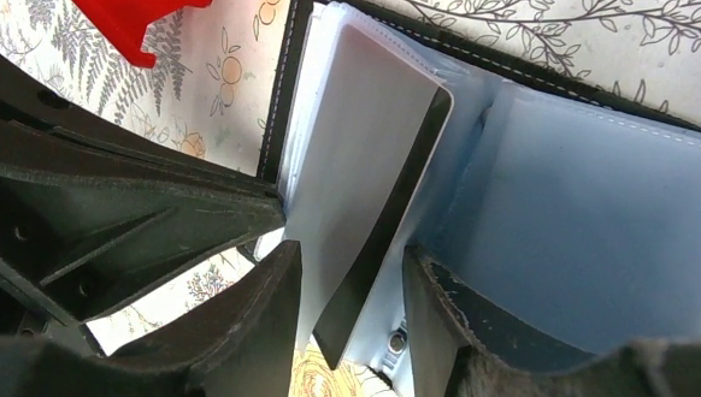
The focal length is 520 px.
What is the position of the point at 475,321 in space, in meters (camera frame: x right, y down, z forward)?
(0.021, 0.021, 0.088)

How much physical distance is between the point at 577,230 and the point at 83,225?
0.148m

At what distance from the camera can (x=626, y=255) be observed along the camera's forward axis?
106 mm

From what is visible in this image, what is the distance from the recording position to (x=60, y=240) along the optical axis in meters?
0.170

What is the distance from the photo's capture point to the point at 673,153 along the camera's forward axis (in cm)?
9.9

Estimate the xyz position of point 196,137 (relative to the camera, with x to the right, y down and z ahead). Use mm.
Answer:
(-67, -27, 227)

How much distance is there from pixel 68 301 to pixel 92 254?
0.78 inches

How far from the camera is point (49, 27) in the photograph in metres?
0.328

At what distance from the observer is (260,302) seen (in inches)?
3.79

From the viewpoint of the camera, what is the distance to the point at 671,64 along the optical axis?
0.353ft

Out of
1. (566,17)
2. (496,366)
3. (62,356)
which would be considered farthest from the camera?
(566,17)

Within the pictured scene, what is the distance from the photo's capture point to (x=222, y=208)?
172 mm

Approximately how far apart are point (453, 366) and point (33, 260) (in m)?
0.144

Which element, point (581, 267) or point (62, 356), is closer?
point (62, 356)

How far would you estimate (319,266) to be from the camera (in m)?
0.162

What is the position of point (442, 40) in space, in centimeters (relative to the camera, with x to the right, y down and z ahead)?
(2.5, -4.3, 14.2)

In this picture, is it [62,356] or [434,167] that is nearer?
[62,356]

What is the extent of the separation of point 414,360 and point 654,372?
8.8 centimetres

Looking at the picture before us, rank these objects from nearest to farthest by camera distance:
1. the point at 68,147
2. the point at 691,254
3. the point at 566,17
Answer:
the point at 691,254 < the point at 566,17 < the point at 68,147

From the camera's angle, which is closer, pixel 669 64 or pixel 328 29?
pixel 669 64

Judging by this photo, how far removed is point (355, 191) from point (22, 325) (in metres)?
0.117

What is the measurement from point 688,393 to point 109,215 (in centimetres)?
16.8

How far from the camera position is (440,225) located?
138mm
